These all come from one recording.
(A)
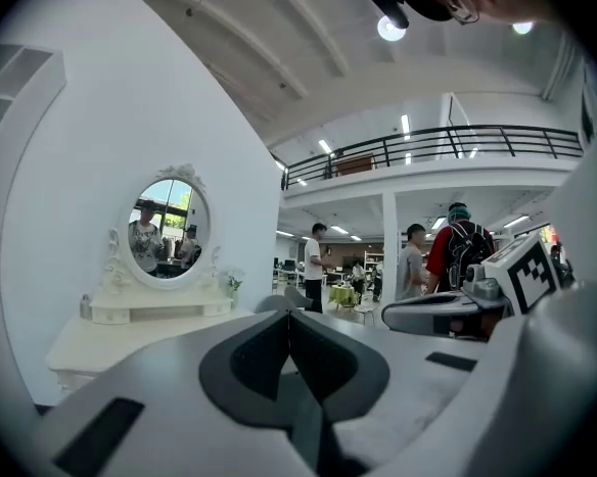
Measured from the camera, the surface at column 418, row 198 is 9.0 feet away.
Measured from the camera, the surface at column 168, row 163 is 2.1 feet away.
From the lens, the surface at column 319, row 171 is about 11.8 feet away.
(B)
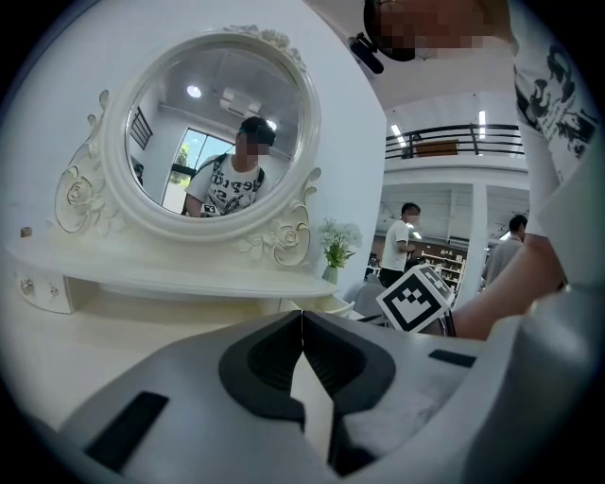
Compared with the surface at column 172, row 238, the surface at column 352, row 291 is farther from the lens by 1.8 feet.
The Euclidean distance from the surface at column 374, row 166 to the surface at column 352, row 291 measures 2.4 feet.
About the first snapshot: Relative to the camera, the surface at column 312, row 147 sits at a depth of 16.7 feet.
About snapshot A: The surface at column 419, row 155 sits 8.9 feet from the camera.
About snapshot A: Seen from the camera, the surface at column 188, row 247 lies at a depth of 2.6 feet.
